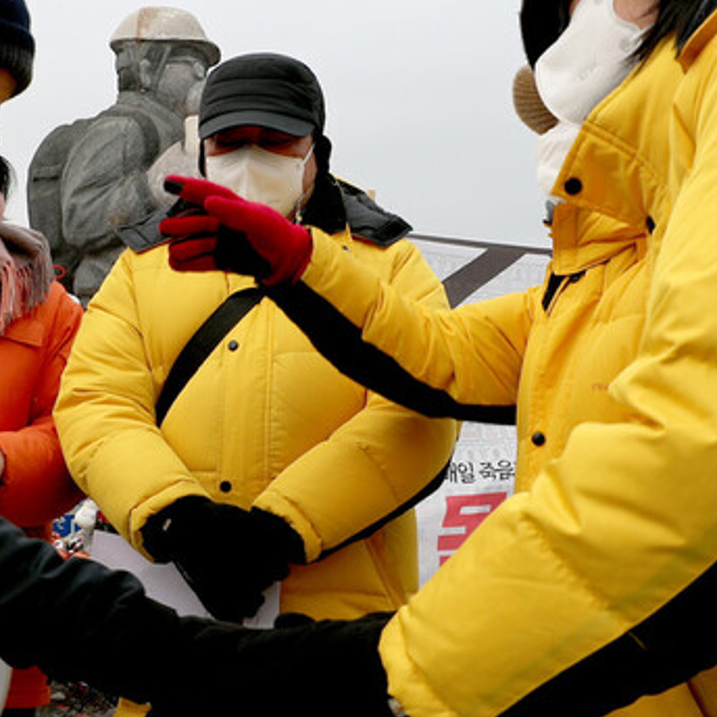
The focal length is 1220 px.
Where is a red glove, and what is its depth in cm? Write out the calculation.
Position in the image: (232, 234)
Opposite edges: (167, 215), (309, 261)
Apparent size = √((309 - 167)² + (261 - 215)²) = 149 px
Physical size ≈ 18.4 cm
Depth = focal length · physical size / apparent size = 1220 · 18.4 / 149 = 150.7 cm
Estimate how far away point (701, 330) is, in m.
0.814
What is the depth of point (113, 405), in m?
1.732
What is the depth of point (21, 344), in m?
1.931
